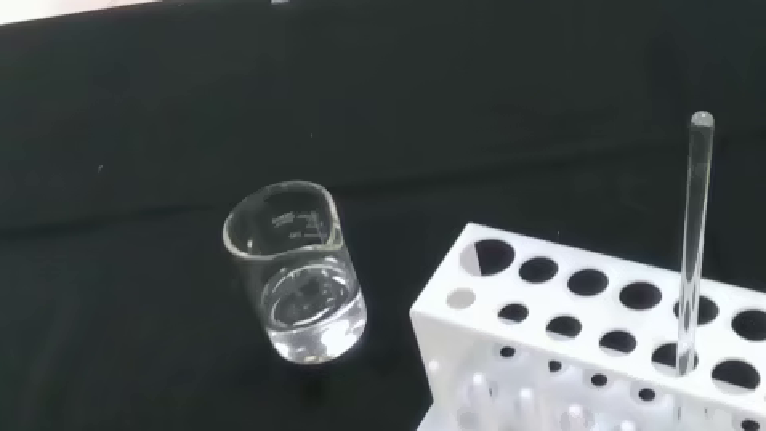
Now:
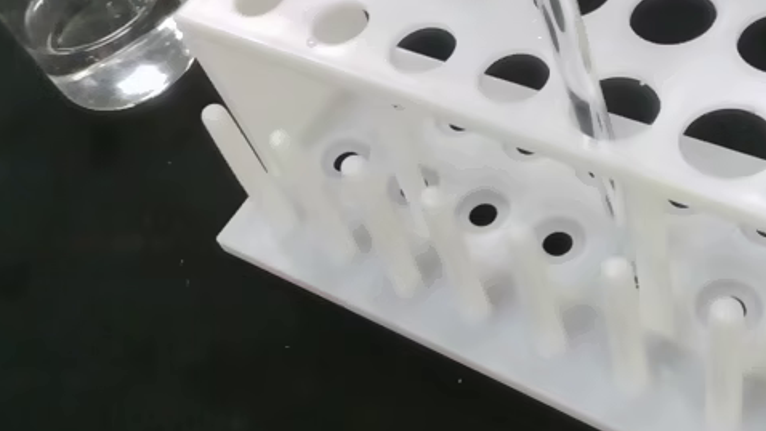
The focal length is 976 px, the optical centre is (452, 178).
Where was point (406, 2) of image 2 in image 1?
[548, 301]
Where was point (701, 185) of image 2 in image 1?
[726, 398]
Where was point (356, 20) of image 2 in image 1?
[521, 312]
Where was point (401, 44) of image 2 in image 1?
[548, 326]
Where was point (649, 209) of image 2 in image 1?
[697, 412]
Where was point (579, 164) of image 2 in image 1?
[659, 389]
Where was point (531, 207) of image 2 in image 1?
[606, 419]
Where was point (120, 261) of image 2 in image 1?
out of view
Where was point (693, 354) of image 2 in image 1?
out of view
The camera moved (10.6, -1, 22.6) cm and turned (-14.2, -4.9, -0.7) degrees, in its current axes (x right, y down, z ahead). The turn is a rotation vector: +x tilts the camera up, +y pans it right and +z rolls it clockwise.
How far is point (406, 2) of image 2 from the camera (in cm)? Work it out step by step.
In image 1: (548, 301)
Lens distortion: small
Corrected for the turn = (548, 301) rotated by (14.2, 4.9, 0.7) degrees = (634, 59)
Shift in x = 634 - 406 = 228 px
Pixels from centre = 634 - 452 = 182 px
Depth = (focal length * move right - pixels from centre * move ahead) / shift = (976 * 10.6 - 182 * 22.6) / 228 = (10345.6 - 4113.2) / 228 = 6232.4 / 228 = 27.3 cm
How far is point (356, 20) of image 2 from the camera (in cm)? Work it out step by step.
In image 1: (521, 312)
Lens distortion: small
Corrected for the turn = (521, 312) rotated by (14.2, 4.9, 0.7) degrees = (605, 70)
Shift in x = 605 - 356 = 249 px
Pixels from centre = 605 - 452 = 153 px
Depth = (focal length * move right - pixels from centre * move ahead) / shift = (976 * 10.6 - 153 * 22.6) / 249 = (10345.6 - 3457.8) / 249 = 6887.8 / 249 = 27.7 cm
